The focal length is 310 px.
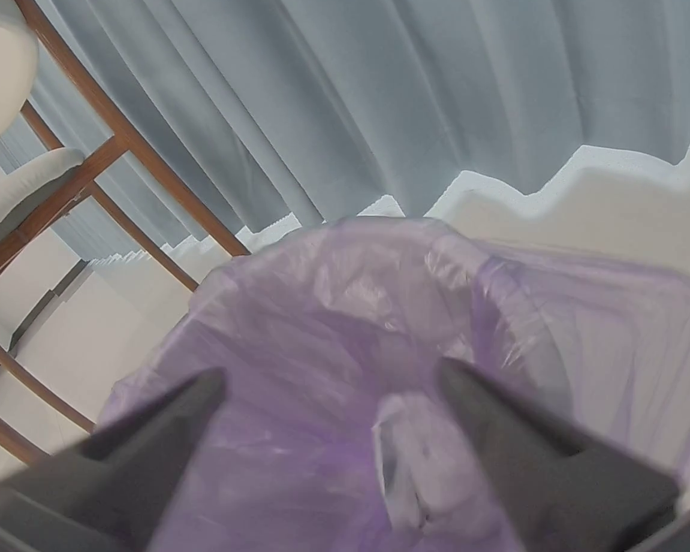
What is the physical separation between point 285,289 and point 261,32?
1.367ft

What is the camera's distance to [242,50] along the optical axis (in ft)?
1.234

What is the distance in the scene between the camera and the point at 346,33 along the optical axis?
0.304 meters

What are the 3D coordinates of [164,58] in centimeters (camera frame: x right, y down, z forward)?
(-35.6, -40.8, 45.1)

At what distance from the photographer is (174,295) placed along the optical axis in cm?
84.7

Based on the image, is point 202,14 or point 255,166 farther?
point 255,166

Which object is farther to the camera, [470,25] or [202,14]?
[202,14]

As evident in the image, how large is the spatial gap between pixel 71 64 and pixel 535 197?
2.235 feet

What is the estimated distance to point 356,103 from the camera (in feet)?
1.177

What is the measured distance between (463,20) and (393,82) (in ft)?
0.401

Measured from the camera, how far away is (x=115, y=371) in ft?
2.452

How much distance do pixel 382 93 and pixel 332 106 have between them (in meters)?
0.137

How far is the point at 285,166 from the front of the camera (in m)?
0.534

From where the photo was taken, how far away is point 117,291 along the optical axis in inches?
48.15

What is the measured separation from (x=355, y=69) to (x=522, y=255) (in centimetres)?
31.6

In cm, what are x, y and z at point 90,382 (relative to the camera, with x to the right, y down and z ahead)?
(-76.0, 35.9, 77.6)

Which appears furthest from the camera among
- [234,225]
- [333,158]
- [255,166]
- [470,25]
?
[234,225]

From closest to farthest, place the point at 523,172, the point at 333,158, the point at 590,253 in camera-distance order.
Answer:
the point at 590,253, the point at 523,172, the point at 333,158

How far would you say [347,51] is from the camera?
31.6 centimetres

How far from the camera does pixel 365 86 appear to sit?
346 millimetres

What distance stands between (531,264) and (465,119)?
23.8cm

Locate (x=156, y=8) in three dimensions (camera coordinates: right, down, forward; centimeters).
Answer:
(-29.9, -40.3, 31.9)

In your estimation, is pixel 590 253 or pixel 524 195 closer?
pixel 590 253
